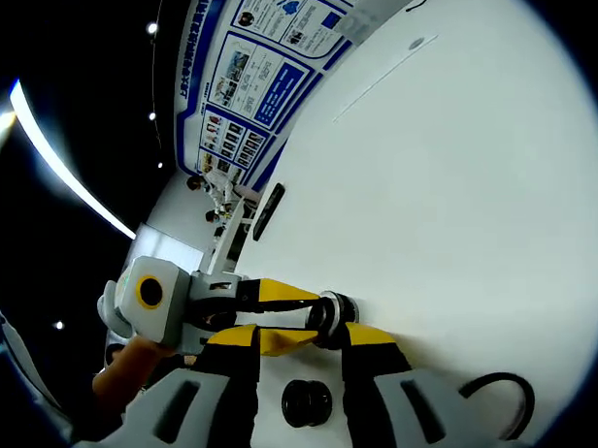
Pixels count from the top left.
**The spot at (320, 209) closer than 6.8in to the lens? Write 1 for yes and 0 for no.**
0

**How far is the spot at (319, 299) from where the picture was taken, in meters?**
0.142m

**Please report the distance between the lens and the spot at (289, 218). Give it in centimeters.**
36.4cm

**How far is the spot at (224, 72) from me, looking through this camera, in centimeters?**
177.8cm

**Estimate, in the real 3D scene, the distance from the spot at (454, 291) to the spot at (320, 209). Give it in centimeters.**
20.2cm

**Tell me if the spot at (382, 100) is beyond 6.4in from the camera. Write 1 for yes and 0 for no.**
1

